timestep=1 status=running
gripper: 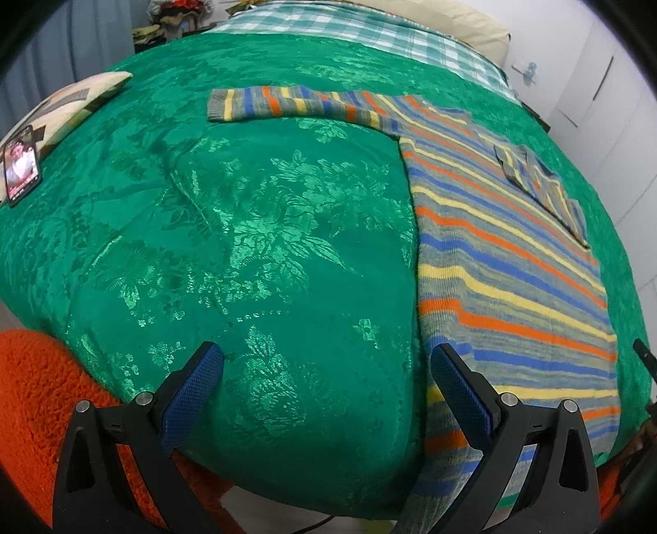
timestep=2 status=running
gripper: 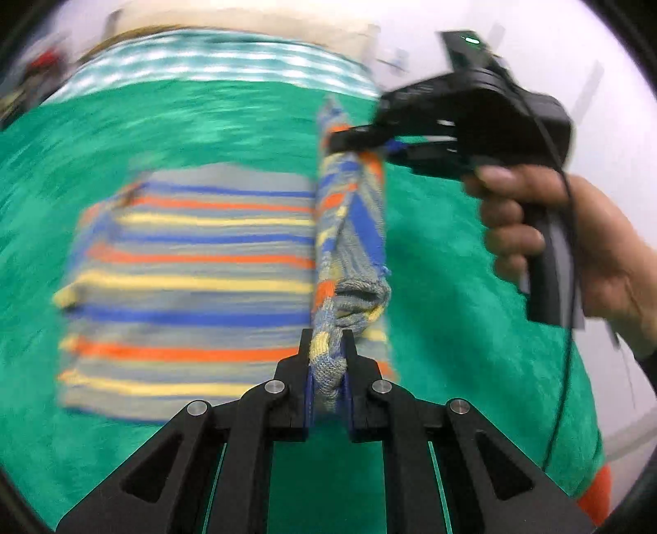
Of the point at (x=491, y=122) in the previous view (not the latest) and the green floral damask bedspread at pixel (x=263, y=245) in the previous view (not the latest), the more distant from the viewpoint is the point at (x=491, y=122) in the previous view (not the latest).
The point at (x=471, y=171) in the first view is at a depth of 25.2 centimeters.
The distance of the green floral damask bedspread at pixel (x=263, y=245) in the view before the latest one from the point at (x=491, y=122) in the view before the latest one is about 56.9 centimeters.
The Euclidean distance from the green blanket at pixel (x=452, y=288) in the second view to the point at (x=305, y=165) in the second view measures 26.3 centimeters.
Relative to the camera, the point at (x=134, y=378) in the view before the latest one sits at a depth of 9.4 centimeters.
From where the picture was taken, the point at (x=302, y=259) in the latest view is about 22.9 centimeters away.
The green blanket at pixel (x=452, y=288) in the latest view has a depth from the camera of 27.7 centimeters.
